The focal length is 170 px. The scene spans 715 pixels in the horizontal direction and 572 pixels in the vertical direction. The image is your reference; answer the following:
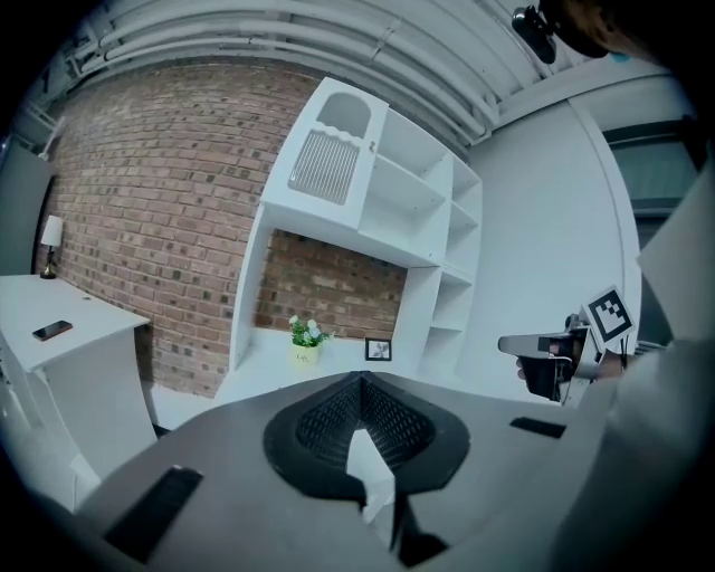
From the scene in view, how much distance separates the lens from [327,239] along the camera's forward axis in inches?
26.69

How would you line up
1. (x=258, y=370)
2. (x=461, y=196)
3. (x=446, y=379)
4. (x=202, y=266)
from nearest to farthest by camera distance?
(x=258, y=370), (x=202, y=266), (x=446, y=379), (x=461, y=196)

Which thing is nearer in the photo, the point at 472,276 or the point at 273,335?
the point at 273,335

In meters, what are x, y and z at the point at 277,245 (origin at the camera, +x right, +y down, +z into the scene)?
(-0.358, -0.187, 0.710)

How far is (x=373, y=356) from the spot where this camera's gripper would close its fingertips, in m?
0.742

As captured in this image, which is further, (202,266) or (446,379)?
(446,379)

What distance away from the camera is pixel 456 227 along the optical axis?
2.865 feet

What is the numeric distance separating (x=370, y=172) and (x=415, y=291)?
55.1 centimetres

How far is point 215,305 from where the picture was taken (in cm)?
61.9

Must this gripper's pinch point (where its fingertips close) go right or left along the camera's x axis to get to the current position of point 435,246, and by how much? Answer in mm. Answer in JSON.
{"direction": "right", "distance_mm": 343}

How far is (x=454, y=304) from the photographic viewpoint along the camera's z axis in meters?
0.849

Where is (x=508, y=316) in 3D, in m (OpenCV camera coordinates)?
(0.929, 0.185, 0.819)

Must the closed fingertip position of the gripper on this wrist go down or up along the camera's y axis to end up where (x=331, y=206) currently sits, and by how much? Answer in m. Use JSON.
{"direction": "up", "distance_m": 0.293}

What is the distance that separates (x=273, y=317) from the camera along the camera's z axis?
0.720 meters

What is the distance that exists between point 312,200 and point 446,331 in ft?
2.946

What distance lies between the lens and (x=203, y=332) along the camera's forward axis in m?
0.600

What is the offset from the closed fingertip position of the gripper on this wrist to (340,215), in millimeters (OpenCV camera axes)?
(-58, -269, 373)

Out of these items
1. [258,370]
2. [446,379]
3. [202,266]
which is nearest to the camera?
[258,370]

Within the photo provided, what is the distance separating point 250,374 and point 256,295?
303 millimetres

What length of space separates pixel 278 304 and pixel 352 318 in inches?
14.62

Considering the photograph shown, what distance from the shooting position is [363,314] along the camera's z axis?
0.889 meters

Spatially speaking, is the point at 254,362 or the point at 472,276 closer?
the point at 254,362

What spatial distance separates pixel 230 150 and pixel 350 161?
65.6cm

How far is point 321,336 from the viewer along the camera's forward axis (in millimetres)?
609

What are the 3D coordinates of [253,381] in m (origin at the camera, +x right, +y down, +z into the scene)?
(-0.299, 0.274, 0.404)

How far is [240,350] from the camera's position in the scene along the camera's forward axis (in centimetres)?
47.6

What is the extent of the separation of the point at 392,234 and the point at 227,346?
3.213 ft
